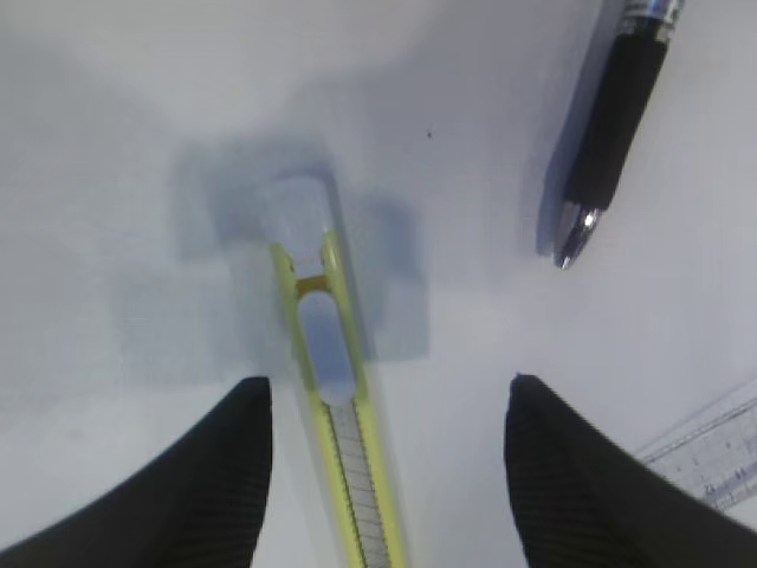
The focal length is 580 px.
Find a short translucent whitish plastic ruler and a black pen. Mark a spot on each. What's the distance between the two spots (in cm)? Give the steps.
Short translucent whitish plastic ruler: at (705, 456), depth ≈ 17.0 cm
Black pen: at (640, 47), depth ≈ 13.1 cm
Difference across the image ≈ 11.0 cm
Depth difference = 17.0 - 13.1 = 3.9 cm
Straight-line distance = sqrt(difference across the image^2 + depth difference^2) = sqrt(11.0^2 + 3.9^2) = 11.7 cm
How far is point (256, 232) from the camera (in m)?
0.137
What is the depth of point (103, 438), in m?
0.143
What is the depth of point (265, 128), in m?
0.132
